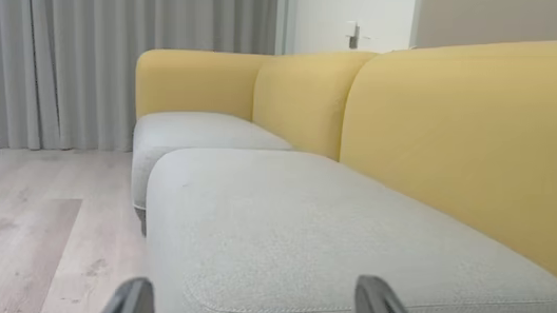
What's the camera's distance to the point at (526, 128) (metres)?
0.909
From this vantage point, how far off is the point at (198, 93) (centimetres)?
280.6
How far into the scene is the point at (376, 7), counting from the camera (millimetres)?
2235
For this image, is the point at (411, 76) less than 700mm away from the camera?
no
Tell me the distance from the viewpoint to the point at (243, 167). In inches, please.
48.9
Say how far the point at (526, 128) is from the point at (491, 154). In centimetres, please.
9.2
